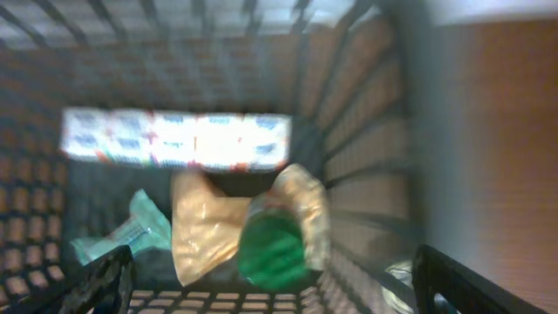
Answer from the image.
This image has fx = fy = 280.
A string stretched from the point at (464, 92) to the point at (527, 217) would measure 17 centimetres.
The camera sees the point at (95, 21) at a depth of 23 centimetres.
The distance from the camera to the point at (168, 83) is 32 centimetres.
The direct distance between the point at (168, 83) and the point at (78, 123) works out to 10 centimetres.
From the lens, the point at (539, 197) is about 35 centimetres away.
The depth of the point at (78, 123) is 30 centimetres.
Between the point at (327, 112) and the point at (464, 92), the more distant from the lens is the point at (464, 92).
